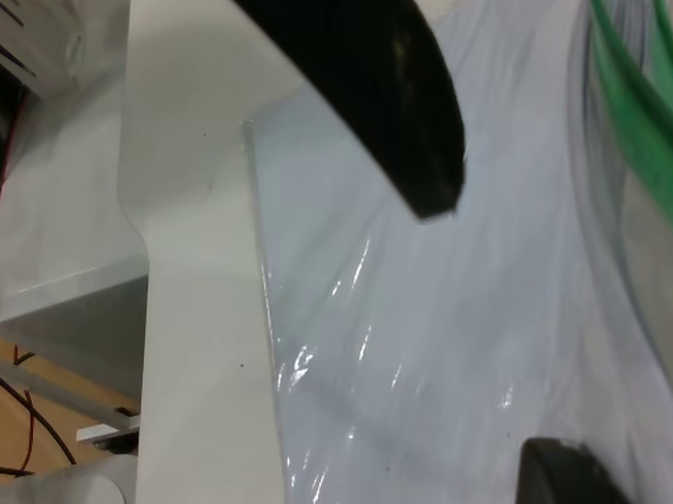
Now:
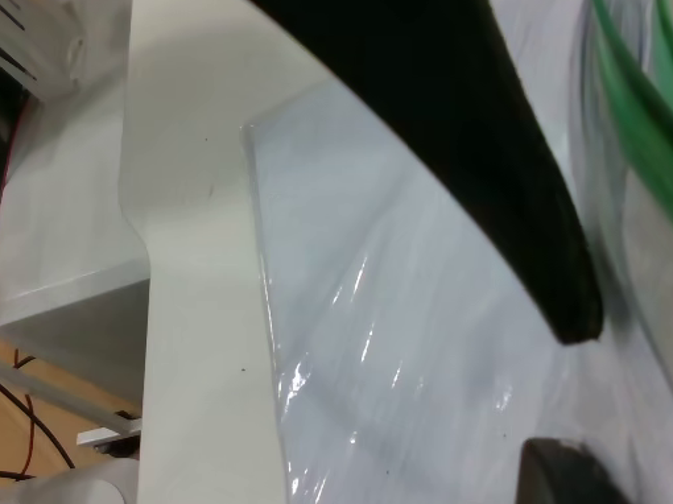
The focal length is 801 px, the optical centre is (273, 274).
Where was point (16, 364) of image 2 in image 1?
[16, 361]
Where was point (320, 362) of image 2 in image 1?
[318, 355]
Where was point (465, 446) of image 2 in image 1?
[463, 441]
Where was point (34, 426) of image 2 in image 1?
[35, 422]
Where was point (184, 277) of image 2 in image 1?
[182, 273]
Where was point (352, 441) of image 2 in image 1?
[351, 436]
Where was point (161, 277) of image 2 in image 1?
[160, 273]
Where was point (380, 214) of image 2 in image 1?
[379, 209]
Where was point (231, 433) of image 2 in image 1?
[229, 428]
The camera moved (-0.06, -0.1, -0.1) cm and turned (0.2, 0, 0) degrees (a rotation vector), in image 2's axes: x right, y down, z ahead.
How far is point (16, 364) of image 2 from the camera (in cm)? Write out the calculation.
Match in image 1: (16, 361)
Lens distortion: small
Corrected for the turn = (16, 361) rotated by (-0.2, 0, 0) degrees = (16, 364)
Parallax in x = 16 - 16 = 0 px, too small to triangulate
Estimated depth ≈ 124.5 cm
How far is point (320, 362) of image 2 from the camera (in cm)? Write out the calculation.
Match in image 1: (318, 355)
Lens distortion: small
Corrected for the turn = (318, 355) rotated by (-0.2, 0, 0) degrees = (318, 358)
Parallax in y = 358 - 362 = -4 px, too small to triangulate
Estimated depth ≈ 31.4 cm
